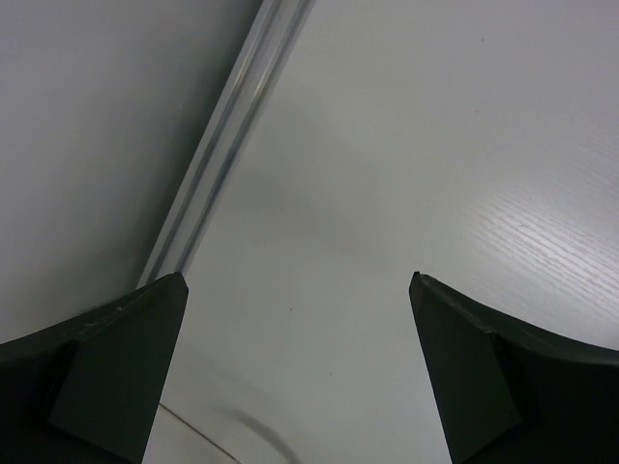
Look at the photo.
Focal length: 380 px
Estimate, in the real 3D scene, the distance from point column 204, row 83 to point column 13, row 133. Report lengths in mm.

about 184 mm

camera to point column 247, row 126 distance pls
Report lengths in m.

about 0.347 m

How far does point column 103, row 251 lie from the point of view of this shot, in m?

about 0.437 m

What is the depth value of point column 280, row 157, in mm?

about 338 mm

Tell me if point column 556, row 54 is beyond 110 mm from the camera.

yes

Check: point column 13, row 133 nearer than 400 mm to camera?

yes

